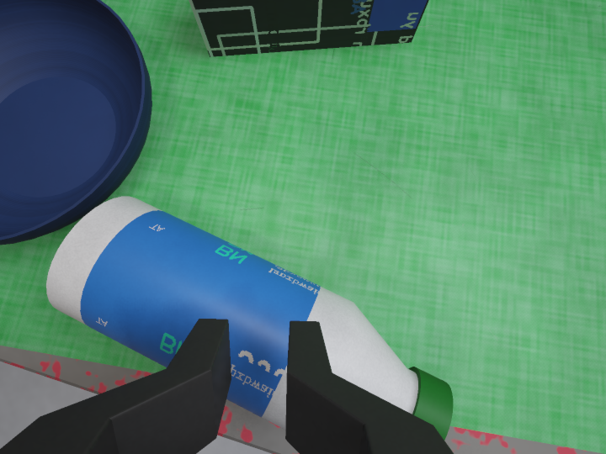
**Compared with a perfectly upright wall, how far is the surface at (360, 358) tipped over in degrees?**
56

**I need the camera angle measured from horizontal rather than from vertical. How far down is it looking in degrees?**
77

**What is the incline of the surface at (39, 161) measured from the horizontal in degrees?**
0

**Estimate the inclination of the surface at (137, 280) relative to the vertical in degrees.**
90

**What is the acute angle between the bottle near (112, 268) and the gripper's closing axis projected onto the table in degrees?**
24

